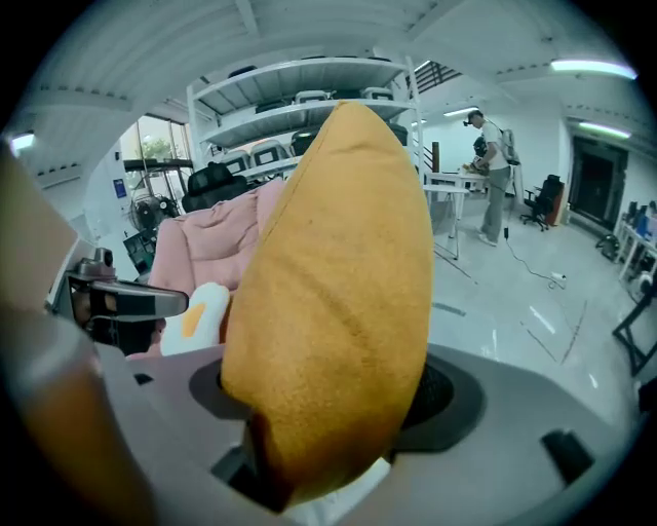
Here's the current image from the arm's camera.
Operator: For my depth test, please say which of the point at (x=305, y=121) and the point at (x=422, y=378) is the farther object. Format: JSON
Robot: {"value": "point at (x=305, y=121)"}
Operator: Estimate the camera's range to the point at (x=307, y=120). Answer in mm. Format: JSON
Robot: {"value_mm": 1227}
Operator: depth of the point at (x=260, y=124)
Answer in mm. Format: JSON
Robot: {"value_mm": 1036}
